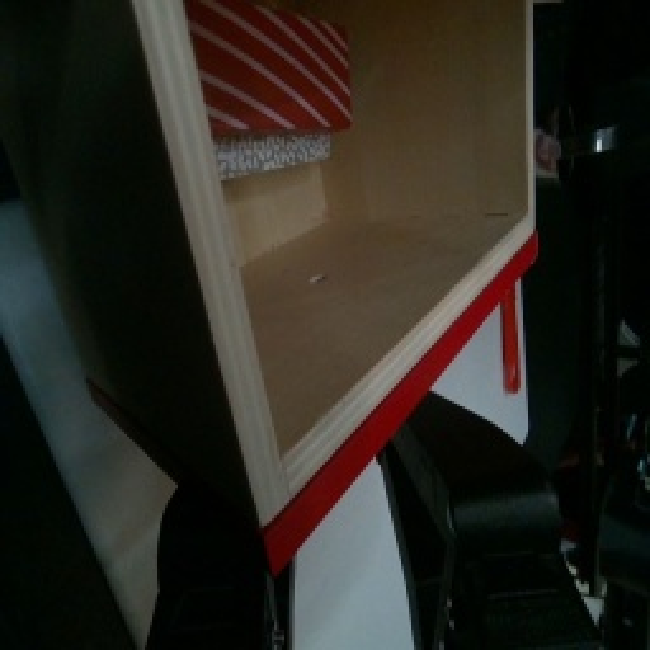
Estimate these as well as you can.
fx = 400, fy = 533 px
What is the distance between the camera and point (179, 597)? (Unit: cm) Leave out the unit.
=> 6.9
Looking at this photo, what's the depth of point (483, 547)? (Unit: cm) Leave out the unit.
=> 7.1
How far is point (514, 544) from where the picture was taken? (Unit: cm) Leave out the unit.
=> 7.1
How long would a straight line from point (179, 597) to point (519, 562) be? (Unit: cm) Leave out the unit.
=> 6.1
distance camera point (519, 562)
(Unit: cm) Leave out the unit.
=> 7.1
